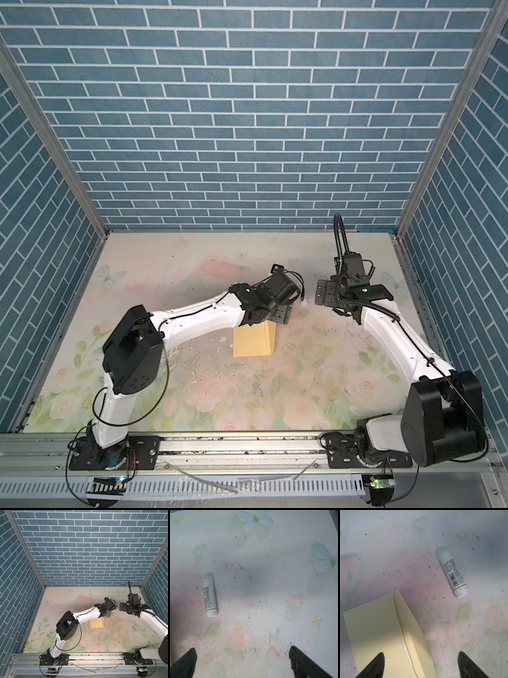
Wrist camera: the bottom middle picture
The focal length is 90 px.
<question>What is the distance that the fingertips are from the small white glue stick at (x=210, y=595)?</question>
<answer>166 millimetres.</answer>
